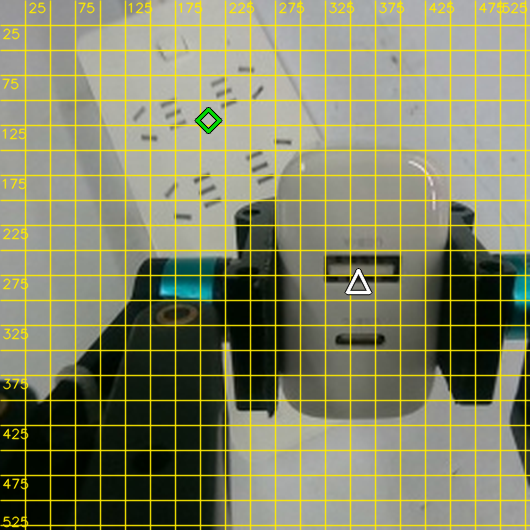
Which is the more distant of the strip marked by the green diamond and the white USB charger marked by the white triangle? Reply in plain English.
The strip is deeper.

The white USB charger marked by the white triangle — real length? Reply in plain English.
Best guess, 5.4 centimeters.

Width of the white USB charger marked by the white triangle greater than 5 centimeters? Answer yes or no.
no

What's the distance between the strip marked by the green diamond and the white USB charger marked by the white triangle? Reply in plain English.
Approximately 15.7 centimeters.

